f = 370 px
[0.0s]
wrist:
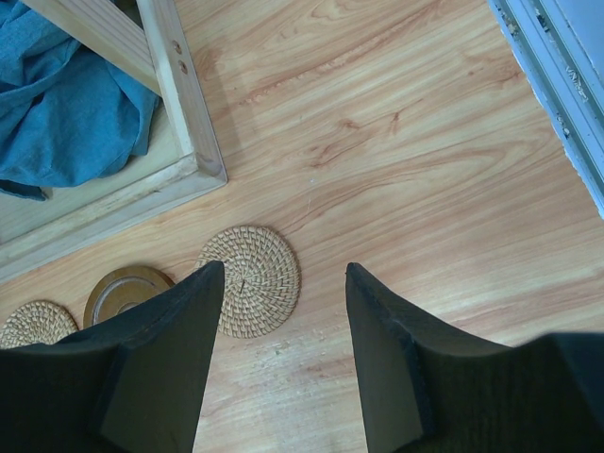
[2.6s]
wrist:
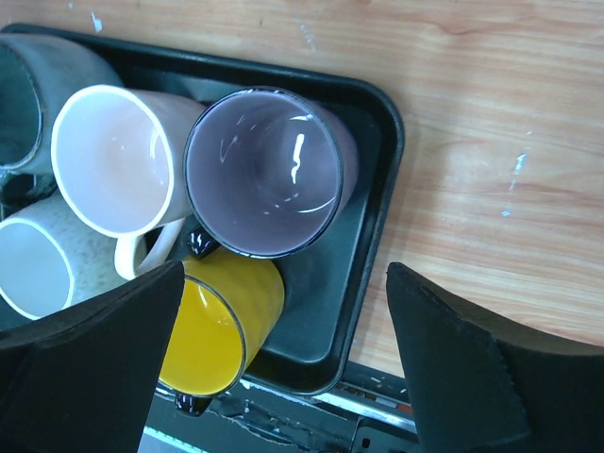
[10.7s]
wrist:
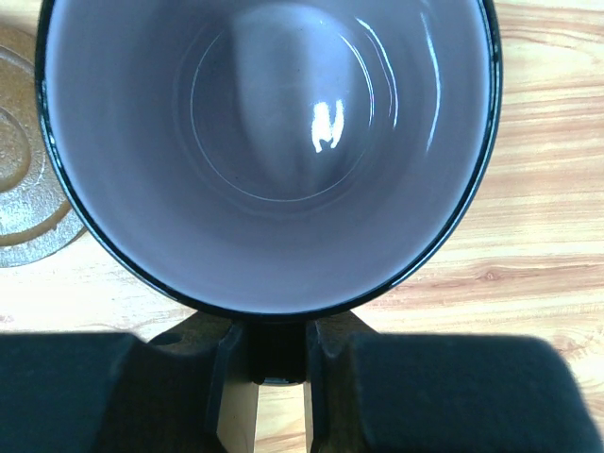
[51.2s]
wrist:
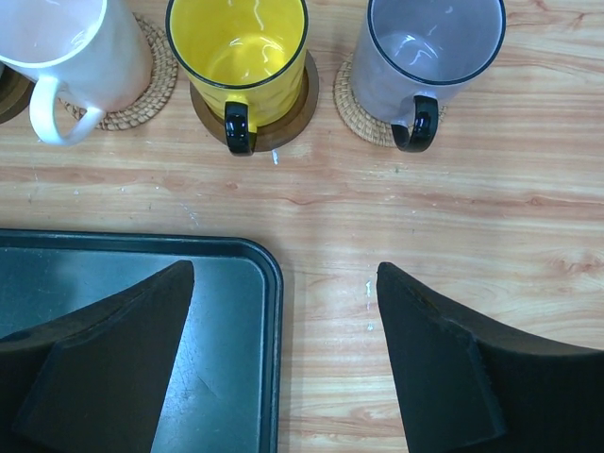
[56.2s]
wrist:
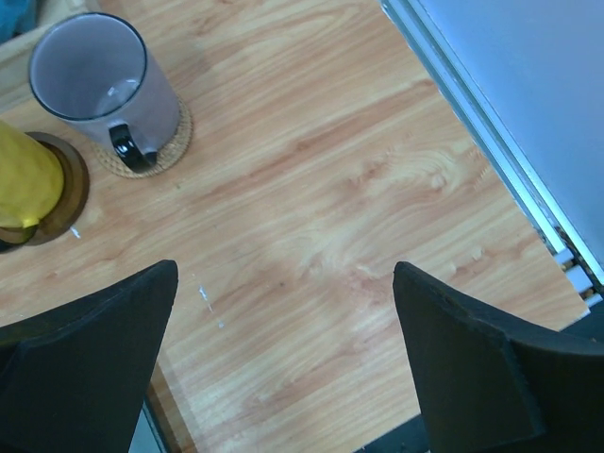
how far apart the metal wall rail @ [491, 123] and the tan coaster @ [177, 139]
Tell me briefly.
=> About 311 millimetres, straight-line.
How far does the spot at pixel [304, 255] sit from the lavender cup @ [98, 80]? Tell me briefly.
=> Looks like 244 millimetres.
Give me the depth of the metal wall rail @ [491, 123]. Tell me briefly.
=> 367 millimetres from the camera.
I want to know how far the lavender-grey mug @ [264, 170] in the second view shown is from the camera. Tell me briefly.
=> Looks like 266 millimetres.
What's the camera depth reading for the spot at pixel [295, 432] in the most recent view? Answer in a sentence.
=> It's roughly 308 millimetres from the lens.
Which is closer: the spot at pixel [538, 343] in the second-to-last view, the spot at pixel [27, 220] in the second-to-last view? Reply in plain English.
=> The spot at pixel [538, 343] in the second-to-last view, I think.
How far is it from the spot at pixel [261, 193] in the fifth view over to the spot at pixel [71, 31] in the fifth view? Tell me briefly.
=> Approximately 195 millimetres.
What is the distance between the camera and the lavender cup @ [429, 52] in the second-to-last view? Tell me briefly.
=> 304 millimetres from the camera.
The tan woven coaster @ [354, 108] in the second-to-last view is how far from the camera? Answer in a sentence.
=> Its depth is about 312 millimetres.
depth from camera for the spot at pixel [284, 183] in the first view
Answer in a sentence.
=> I'd estimate 326 millimetres.
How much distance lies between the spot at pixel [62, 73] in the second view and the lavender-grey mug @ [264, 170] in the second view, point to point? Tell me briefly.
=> roughly 143 millimetres
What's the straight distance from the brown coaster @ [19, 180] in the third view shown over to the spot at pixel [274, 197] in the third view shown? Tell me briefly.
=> Roughly 123 millimetres.
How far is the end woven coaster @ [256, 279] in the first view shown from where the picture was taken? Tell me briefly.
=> Maybe 320 millimetres.
